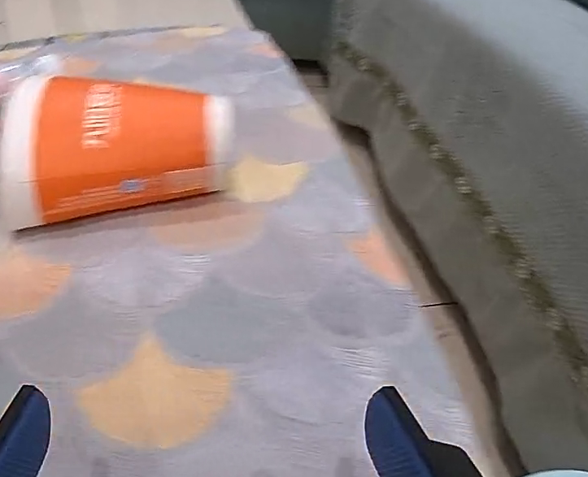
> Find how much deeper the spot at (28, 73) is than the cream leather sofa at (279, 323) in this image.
I can't answer that: there isn't a cream leather sofa in the photo.
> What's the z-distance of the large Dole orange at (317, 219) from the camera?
I can't answer that: there isn't a large Dole orange in the photo.
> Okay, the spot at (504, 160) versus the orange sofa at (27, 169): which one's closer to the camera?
I don't see an orange sofa.
> the spot at (302, 214) or the spot at (427, 337) nearer to camera
the spot at (427, 337)
